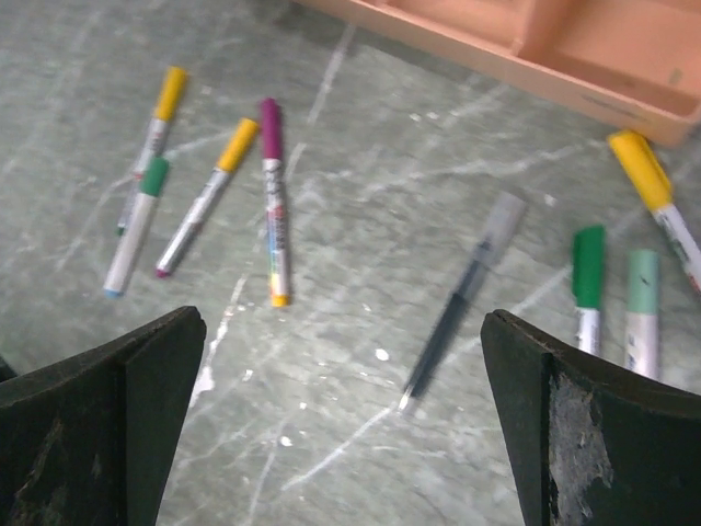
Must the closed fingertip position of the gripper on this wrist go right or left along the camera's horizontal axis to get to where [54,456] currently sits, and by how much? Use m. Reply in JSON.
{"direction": "left", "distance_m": 0.046}

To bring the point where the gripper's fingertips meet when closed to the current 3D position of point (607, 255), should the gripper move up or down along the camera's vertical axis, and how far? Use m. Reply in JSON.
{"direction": "up", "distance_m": 0.022}

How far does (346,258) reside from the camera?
0.30m

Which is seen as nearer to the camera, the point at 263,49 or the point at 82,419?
the point at 82,419

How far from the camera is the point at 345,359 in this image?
30.3cm

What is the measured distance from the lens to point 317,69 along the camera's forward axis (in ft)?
1.05

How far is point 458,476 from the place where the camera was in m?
0.27

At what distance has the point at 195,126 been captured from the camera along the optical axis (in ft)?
1.21

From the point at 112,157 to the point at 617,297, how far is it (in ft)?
1.30

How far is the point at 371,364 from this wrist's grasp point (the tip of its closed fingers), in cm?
15.3

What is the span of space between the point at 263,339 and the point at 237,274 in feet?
0.17

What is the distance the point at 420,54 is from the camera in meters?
0.29

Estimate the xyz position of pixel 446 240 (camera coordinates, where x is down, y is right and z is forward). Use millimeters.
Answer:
(-13, 56, 276)

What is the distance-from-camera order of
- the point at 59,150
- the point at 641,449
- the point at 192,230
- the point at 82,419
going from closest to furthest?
1. the point at 641,449
2. the point at 82,419
3. the point at 192,230
4. the point at 59,150

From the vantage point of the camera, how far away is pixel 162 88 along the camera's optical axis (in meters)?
0.39

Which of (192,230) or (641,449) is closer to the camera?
(641,449)

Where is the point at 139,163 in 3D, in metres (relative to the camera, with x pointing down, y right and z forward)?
(-0.082, -0.174, 0.393)

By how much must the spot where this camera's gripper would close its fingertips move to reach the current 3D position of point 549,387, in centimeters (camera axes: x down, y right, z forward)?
(0.7, 4.3, -5.4)

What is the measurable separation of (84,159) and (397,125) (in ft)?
0.98

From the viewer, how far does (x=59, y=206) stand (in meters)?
0.44

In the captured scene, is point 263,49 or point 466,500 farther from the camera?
point 263,49

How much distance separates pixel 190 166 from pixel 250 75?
0.275 feet

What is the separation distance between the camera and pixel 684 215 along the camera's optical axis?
0.22 m

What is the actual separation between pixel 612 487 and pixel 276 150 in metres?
0.29

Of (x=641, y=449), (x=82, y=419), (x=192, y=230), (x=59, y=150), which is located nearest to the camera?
(x=641, y=449)

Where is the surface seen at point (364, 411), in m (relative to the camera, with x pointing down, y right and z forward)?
(0.092, 0.009, 0.296)

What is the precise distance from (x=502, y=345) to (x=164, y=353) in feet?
0.29
